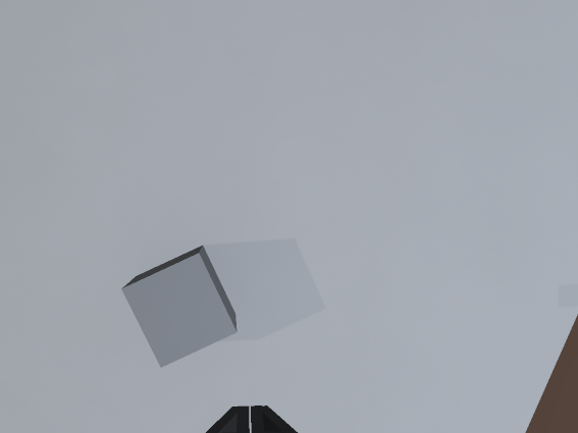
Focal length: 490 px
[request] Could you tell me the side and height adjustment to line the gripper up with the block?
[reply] 2.8 centimetres left and 1.4 centimetres up
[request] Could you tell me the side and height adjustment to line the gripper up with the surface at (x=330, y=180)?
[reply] 4.0 centimetres right and 6.8 centimetres up
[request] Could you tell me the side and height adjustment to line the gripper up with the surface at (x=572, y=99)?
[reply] 15.9 centimetres right and 10.8 centimetres up
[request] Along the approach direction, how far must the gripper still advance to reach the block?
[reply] ~8.1 centimetres
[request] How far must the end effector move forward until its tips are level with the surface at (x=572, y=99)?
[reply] ~12.0 centimetres
